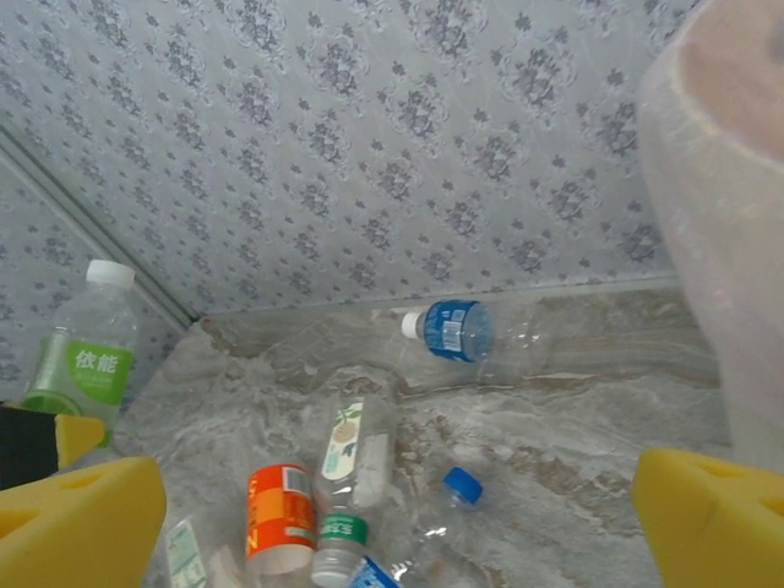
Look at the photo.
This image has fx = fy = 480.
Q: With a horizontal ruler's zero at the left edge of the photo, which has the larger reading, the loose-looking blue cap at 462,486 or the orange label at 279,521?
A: The loose-looking blue cap.
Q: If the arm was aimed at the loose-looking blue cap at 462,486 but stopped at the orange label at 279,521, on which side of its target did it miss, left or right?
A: Left.
